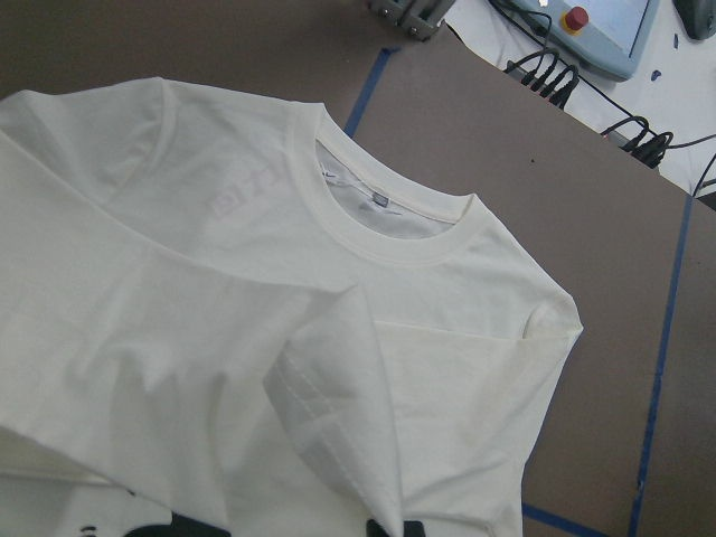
Operator: Who is nearer to the camera, pixel column 584, row 391 or pixel column 94, row 163? Return JSON.
Robot: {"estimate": "pixel column 94, row 163"}
Operator: Distance of pixel column 330, row 110 from the lens? In mm, please. Return JSON.
Robot: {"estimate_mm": 455}
Operator: Is pixel column 138, row 72 less than 900 mm from the camera? Return JSON.
Robot: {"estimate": true}
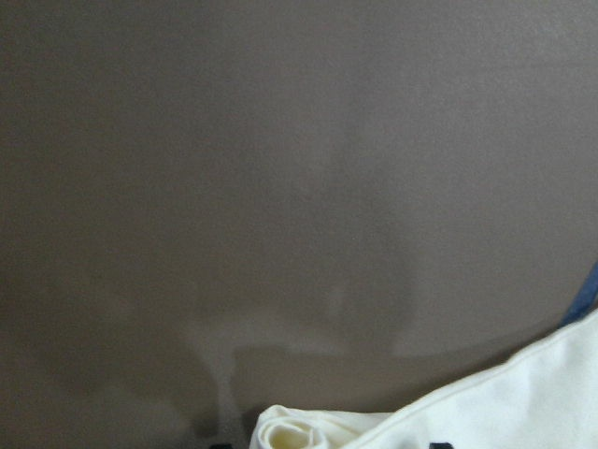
Operator: Distance of pixel column 260, row 228 from the lens? In mm, please. Return JSON.
Robot: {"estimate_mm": 160}
Operator: Is pixel column 483, row 421 less than 100 mm from the camera? Return JSON.
Robot: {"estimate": false}
